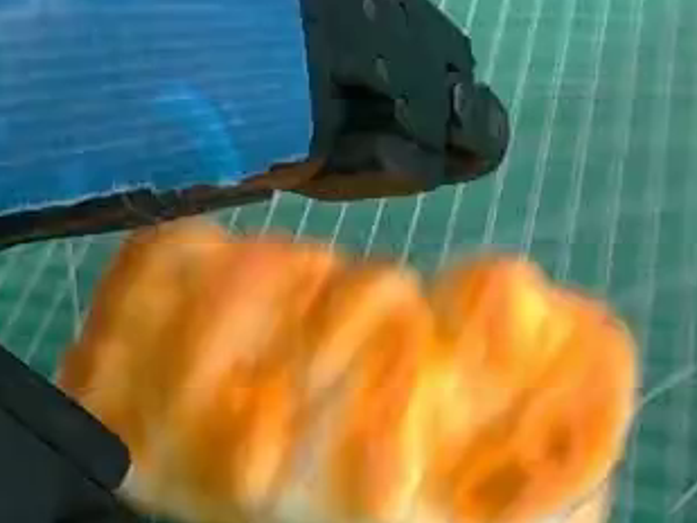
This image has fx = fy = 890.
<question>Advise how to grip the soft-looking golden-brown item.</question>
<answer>Grip it gently so that it doesn't get squashed or torn.</answer>
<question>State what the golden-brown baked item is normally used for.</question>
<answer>It is normally eaten as food.</answer>
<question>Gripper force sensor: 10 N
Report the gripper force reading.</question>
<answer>10 N</answer>
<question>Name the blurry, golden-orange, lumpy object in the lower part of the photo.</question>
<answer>Bread or a pastry</answer>
<question>Tell me how far into the scene the braided bread near (x=362, y=420) sits, measured from the camera. [cm] Tell me briefly.</question>
<answer>Roughly 14.5 centimetres.</answer>
<question>Depth estimate for the spot at (x=671, y=154), please. [cm] Tell me briefly.</question>
<answer>About 23.1 centimetres from the camera.</answer>
